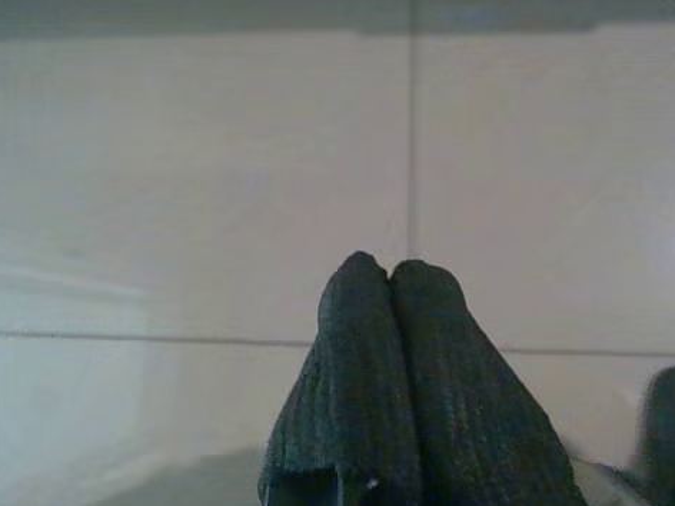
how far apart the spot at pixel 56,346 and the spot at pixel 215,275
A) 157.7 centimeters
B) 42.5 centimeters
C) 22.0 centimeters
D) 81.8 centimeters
C

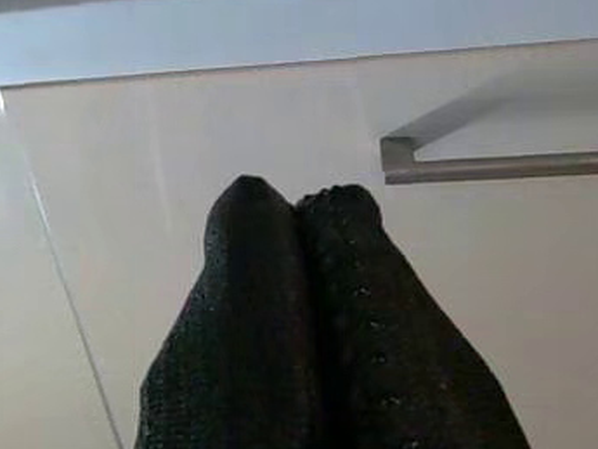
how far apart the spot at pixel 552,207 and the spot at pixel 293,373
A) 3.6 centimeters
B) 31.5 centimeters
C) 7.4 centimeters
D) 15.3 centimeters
B

